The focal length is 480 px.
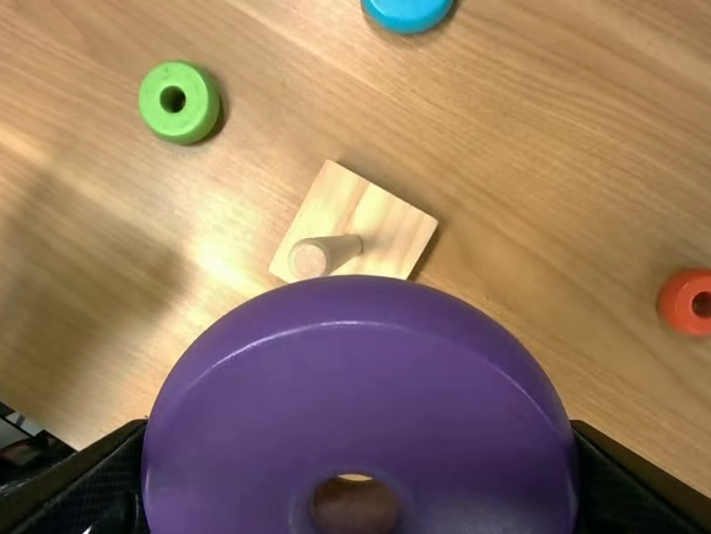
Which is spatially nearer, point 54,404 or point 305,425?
point 305,425

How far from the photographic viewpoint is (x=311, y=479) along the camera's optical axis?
0.243 feet

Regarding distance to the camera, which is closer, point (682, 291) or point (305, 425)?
point (305, 425)

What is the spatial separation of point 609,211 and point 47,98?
1.306 feet

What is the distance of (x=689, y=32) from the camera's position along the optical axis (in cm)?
30.3

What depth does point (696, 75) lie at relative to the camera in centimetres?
30.5

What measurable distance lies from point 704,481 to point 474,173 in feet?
0.89

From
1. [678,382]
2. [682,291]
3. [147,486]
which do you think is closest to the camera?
[147,486]

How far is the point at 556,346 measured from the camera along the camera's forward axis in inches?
12.89

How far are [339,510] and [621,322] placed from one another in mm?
304

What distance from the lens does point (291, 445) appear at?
72mm

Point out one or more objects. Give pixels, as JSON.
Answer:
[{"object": "purple ring", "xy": [243, 388]}]

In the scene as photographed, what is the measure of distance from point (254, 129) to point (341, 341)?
289 mm

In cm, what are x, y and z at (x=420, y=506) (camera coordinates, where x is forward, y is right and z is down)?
(7.5, 1.0, 3.8)

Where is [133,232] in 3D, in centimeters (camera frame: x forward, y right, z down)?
(34.2, -15.9, -2.5)

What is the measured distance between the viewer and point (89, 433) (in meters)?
0.36

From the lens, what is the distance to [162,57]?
329 mm

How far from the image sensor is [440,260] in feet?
1.07
